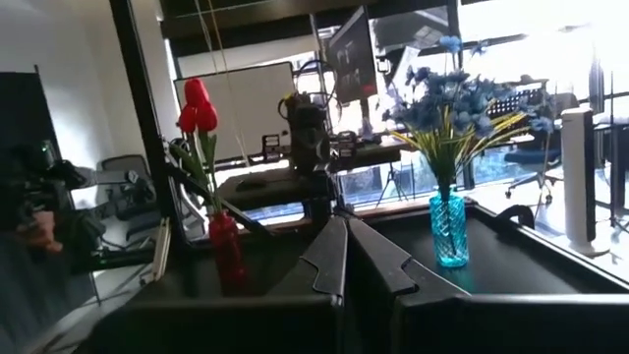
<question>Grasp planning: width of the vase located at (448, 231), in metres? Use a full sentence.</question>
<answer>The vase located at (448, 231) measures 0.054 m across.</answer>
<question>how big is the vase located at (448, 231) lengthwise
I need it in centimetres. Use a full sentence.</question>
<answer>The longest side of the vase located at (448, 231) is approximately 12.2 cm.</answer>
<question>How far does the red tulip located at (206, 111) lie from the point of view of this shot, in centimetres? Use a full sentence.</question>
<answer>The camera is separated from the red tulip located at (206, 111) by 51.8 cm.</answer>
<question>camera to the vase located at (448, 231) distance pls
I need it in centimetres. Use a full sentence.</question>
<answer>The depth of the vase located at (448, 231) is 52.4 cm.</answer>
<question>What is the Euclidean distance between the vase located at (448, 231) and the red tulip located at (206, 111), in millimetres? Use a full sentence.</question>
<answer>The actual distance between the vase located at (448, 231) and the red tulip located at (206, 111) is close to 441 mm.</answer>
